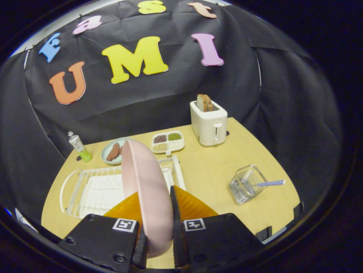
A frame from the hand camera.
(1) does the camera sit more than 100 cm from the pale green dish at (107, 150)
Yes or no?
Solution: no
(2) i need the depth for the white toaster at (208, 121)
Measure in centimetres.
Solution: 47.9 cm
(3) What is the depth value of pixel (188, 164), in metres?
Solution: 0.490 m
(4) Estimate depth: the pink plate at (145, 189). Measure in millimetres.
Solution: 86 mm
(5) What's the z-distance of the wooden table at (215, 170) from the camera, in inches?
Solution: 17.3 in
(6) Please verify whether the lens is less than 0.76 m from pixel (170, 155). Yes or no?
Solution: yes
